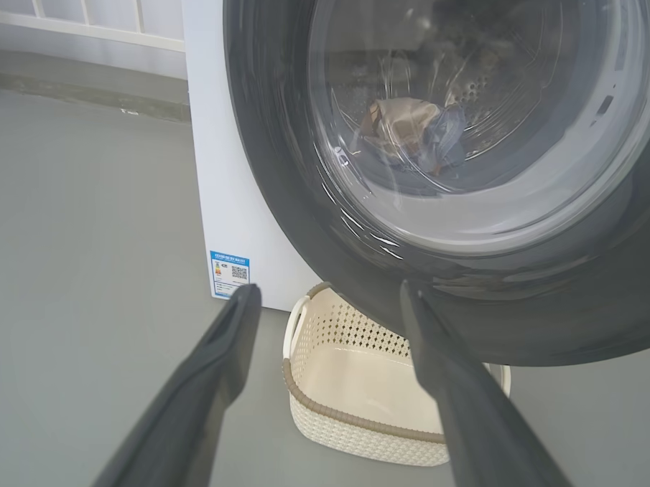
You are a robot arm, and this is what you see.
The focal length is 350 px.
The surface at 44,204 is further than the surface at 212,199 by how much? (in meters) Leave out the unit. 0.253
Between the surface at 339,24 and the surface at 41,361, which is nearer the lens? surface at 339,24
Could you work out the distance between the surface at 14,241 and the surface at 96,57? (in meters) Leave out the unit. 0.722
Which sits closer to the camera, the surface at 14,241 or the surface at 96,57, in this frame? surface at 14,241
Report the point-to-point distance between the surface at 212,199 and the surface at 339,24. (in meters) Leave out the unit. 0.278
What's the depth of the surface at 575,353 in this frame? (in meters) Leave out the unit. 0.267
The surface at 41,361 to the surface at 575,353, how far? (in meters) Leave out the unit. 0.664
